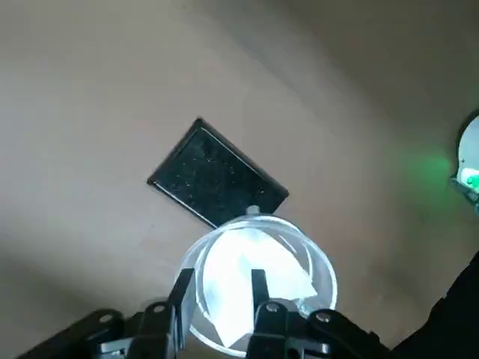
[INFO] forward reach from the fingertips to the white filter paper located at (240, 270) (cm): 1.9
